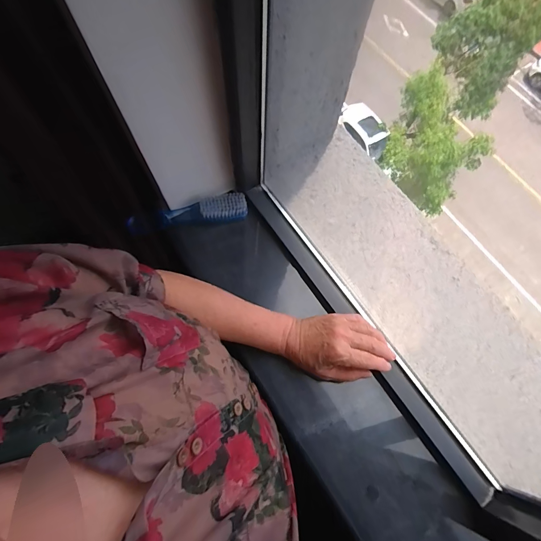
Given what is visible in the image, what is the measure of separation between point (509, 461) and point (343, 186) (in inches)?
19.48

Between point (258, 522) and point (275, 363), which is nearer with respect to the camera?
point (258, 522)

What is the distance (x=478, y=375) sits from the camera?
1.646 ft

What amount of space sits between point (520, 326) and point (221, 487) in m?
0.540

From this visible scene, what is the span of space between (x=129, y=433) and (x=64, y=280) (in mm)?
146

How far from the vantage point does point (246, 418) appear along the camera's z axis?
335 millimetres

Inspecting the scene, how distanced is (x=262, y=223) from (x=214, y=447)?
13.41 inches

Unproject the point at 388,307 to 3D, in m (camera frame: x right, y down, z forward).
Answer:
(0.193, 0.060, 0.537)

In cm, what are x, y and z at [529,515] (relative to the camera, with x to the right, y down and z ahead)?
(27.3, 25.8, 34.5)

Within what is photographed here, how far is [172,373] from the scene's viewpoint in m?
0.294

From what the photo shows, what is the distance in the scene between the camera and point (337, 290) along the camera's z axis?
0.493 metres

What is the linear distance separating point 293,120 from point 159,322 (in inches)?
15.93

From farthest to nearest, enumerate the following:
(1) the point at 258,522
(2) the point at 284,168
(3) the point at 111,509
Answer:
(2) the point at 284,168
(1) the point at 258,522
(3) the point at 111,509

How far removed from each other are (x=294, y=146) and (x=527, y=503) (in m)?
0.588

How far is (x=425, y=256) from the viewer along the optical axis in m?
0.580

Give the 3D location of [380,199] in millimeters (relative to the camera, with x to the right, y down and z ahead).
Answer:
(206, -133, 613)

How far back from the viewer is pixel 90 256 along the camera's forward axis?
1.084 feet

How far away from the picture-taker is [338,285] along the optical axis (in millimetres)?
497

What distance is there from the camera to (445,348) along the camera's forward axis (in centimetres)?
51.3

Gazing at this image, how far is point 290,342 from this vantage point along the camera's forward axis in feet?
1.427

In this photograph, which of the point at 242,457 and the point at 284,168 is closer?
the point at 242,457

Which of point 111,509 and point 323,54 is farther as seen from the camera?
point 323,54

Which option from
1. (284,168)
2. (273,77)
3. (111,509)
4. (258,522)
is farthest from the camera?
(284,168)
